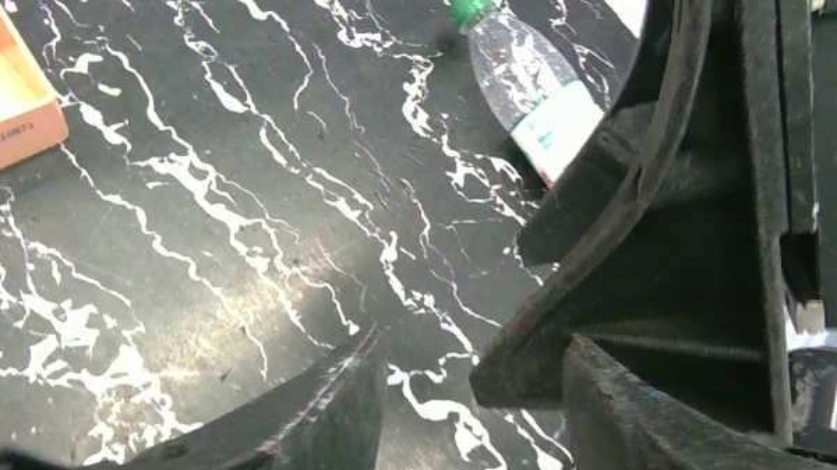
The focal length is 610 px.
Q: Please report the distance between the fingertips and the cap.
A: About 352 millimetres.
